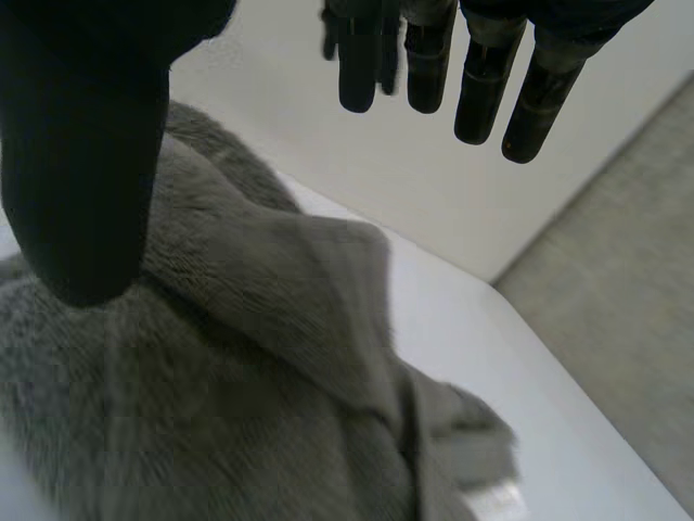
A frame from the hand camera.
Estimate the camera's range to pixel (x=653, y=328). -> ~59.5 centimeters
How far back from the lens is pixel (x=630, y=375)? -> ~59.6 centimeters
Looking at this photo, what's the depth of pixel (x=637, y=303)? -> ~62.3 centimeters
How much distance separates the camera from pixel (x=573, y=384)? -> ~63.4 centimeters
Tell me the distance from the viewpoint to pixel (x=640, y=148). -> ~70.3 centimeters
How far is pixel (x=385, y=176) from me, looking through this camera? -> ~64.5 centimeters
